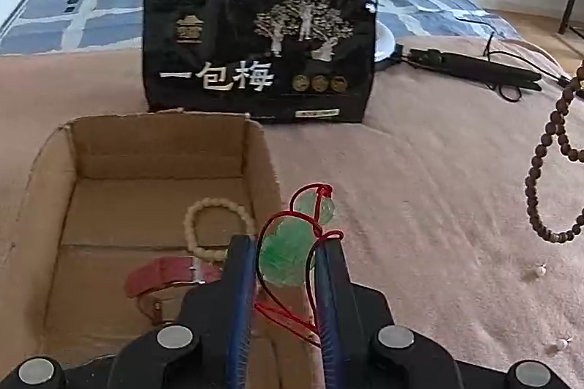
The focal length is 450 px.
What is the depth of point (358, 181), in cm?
41.4
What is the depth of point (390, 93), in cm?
55.6
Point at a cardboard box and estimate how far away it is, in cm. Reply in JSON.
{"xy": [53, 201], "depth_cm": 31.6}
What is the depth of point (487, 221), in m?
0.383
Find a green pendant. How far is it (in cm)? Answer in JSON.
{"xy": [283, 255], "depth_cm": 12.7}
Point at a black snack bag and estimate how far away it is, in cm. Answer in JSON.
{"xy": [258, 58], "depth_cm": 44.7}
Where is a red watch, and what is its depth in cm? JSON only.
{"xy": [163, 277], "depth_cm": 24.4}
